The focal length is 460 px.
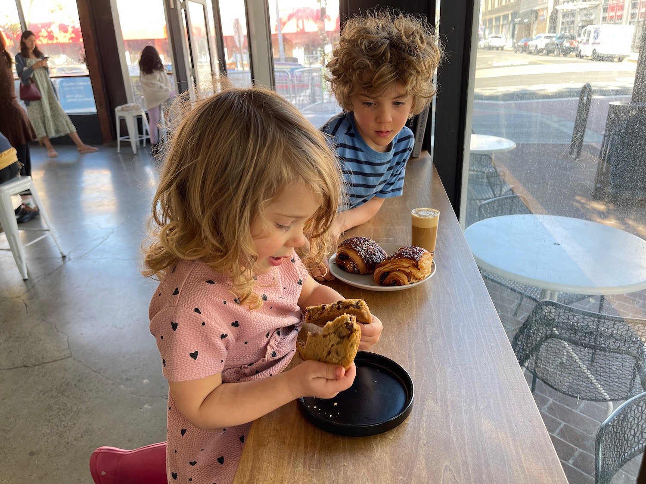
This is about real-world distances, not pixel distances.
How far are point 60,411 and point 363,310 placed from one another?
182 cm

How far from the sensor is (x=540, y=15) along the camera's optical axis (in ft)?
4.48

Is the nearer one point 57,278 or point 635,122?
point 635,122

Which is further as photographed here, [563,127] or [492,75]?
[492,75]

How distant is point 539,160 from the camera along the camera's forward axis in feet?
4.72

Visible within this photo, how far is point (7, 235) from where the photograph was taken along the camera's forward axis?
124 inches

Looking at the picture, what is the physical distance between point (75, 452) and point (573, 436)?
1.80 m

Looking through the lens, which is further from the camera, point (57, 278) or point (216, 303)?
point (57, 278)

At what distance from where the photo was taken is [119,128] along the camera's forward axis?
7316mm

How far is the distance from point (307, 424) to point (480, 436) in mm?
277

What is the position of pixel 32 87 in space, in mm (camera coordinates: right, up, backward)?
(-3864, 2065, -6168)

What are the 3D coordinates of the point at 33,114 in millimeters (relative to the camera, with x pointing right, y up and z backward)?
(-4053, 1793, -6488)

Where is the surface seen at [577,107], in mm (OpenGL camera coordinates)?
(627, 332, -1142)

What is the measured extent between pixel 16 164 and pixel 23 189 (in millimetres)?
196

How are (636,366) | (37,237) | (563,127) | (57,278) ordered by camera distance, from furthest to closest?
1. (37,237)
2. (57,278)
3. (563,127)
4. (636,366)

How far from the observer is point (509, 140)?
1.78 metres

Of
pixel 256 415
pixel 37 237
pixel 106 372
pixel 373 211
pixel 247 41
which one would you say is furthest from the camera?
pixel 247 41

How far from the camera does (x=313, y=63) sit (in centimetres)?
480

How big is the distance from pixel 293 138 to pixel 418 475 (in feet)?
1.82

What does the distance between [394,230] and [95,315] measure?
204cm

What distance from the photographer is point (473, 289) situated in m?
1.17

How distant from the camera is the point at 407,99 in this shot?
60.0 inches

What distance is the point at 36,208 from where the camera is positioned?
4484 mm
